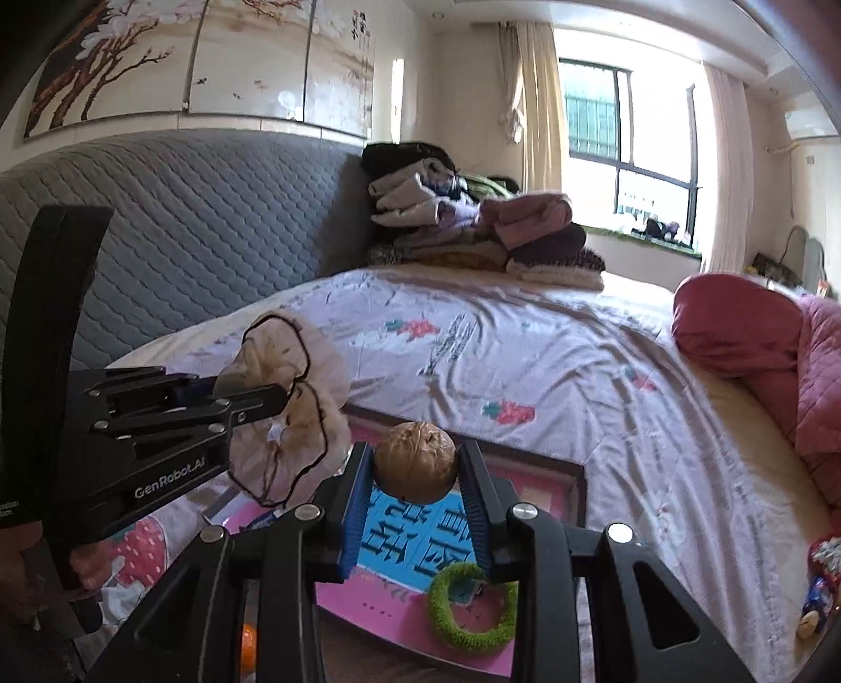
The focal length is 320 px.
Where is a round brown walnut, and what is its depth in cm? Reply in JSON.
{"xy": [414, 463], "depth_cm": 10.6}
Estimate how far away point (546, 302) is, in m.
0.77
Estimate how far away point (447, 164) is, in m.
1.22
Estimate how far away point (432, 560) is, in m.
0.23
